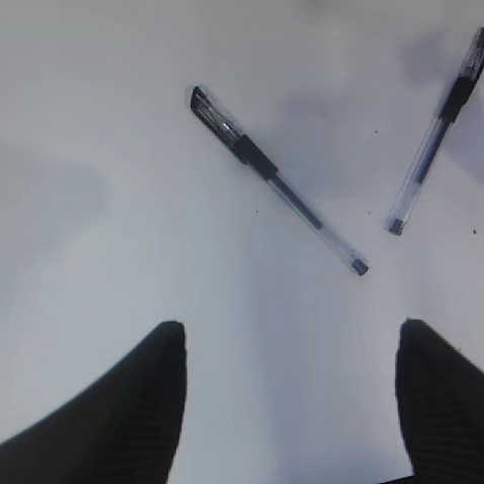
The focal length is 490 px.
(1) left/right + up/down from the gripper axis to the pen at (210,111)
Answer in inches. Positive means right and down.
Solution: -1.9, -1.2
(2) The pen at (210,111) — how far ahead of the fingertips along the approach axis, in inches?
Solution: 7.9
